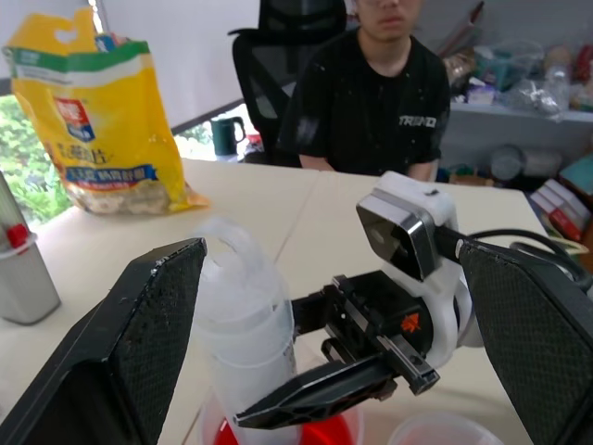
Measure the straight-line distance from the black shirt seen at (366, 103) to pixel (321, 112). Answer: 11.5 centimetres
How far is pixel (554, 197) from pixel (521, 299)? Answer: 156.0 centimetres
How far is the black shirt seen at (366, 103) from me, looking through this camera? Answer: 92.3 centimetres
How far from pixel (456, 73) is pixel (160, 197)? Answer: 131.4 centimetres
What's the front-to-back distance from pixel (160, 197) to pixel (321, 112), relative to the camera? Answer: 38.4 centimetres
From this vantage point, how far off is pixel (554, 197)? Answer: 133.1 centimetres
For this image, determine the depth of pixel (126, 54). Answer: 45.3 centimetres
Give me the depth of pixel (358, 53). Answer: 88.7 centimetres
